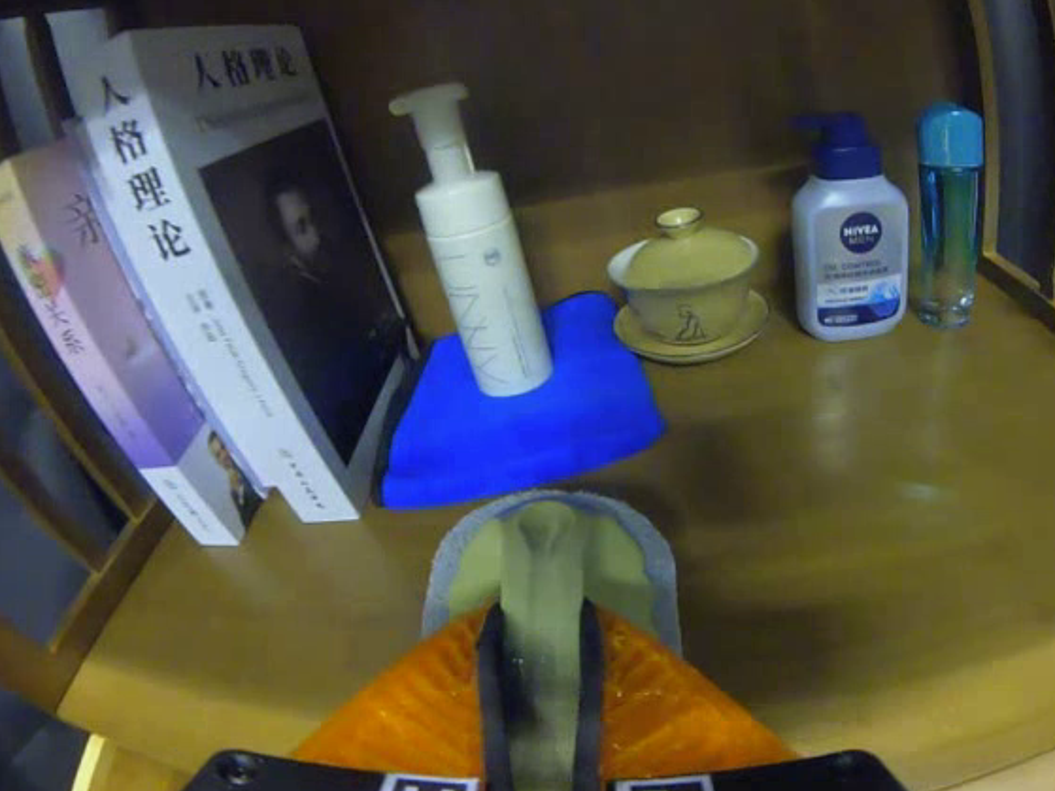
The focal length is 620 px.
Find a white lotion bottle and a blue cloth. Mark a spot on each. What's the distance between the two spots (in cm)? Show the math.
White lotion bottle: at (468, 223), depth ~ 28.3 cm
Blue cloth: at (485, 444), depth ~ 28.7 cm
Difference in the image plane ~ 12.0 cm
Depth difference = 28.7 - 28.3 = 0.4 cm
Total distance = sqrt(difference in the image plane**2 + depth difference**2) = sqrt(12.0**2 + 0.4**2) = 12.0 cm
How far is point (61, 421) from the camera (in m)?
0.245
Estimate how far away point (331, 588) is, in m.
0.249
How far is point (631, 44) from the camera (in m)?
0.310
